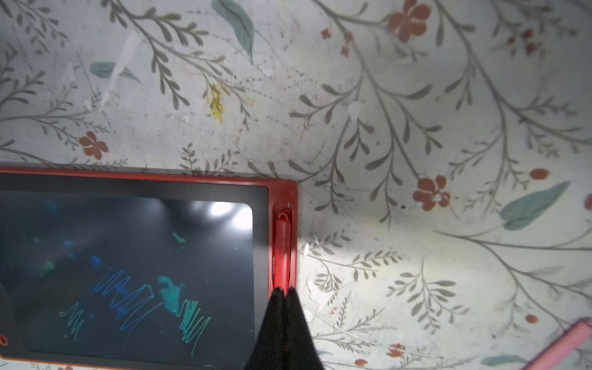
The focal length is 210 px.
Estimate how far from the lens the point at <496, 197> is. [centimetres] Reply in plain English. Looking through the camera, the point at <496, 197> is about 10.5 cm away.
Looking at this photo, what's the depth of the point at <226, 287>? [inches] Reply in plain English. In camera coordinates, the point at <226, 287> has a depth of 5.0 in.
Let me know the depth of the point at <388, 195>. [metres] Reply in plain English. In camera coordinates, the point at <388, 195> has a depth of 0.108 m.
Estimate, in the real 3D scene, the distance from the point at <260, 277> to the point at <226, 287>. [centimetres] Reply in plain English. Going straight from the point at <260, 277> to the point at <226, 287> covers 2.2 cm.
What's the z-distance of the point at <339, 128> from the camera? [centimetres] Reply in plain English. The point at <339, 128> appears at a camera distance of 10.0 cm.
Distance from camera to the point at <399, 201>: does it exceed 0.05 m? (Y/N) Y
